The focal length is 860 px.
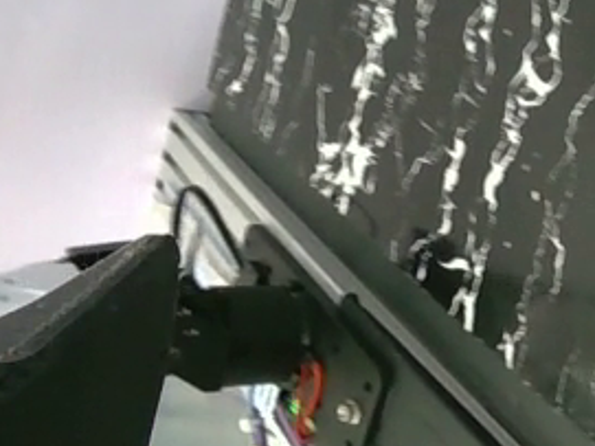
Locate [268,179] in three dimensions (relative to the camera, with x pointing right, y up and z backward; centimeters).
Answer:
(-2.0, 3.3, -64.9)

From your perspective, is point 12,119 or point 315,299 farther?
point 12,119

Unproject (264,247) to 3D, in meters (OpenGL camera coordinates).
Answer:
(-0.022, -0.016, -0.626)

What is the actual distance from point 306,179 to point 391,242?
0.112 metres

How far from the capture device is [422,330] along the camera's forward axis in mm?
482

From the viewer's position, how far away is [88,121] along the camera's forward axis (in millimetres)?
789

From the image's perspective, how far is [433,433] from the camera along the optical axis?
0.459 meters

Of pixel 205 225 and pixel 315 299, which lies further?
pixel 205 225

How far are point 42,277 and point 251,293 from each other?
125 millimetres

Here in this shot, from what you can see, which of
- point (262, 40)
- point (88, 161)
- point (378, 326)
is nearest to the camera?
point (378, 326)

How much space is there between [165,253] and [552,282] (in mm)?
278

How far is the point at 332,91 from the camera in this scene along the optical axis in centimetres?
56.8

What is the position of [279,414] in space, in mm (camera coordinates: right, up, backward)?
(-10, -127, -596)

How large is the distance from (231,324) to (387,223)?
111mm

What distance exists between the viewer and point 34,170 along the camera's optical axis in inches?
31.17

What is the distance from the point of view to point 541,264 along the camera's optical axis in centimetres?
39.5

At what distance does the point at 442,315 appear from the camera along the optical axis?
18.28 inches

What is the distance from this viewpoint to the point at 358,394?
0.510m

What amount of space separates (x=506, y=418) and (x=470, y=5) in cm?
21.3

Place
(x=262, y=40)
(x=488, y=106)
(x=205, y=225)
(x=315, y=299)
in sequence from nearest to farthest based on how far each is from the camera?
(x=488, y=106) < (x=315, y=299) < (x=262, y=40) < (x=205, y=225)

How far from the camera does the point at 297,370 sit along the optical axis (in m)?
0.556

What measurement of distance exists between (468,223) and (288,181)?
0.664ft
